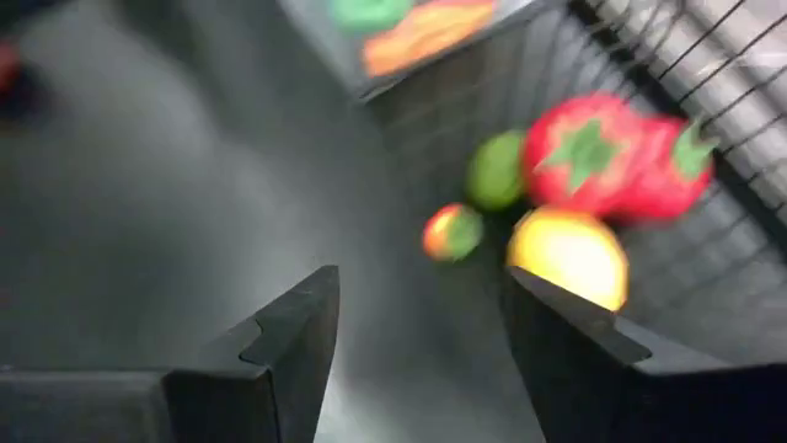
Input: If this photo were printed and then turned round through a half circle, which side would the yellow fruit at (566,256) be on, left or right?
[A] left [B] right
Output: A
Input: After rotating the image 180 degrees, is the red tomato at (582,149) on the right or left of the small red-green fruit at (451,231)?
[A] left [B] right
Output: A
Input: In this photo, which way should my eyes move to go from the red tomato at (582,149) to the small red-green fruit at (451,231), right or left?
[A] right [B] left
Output: B
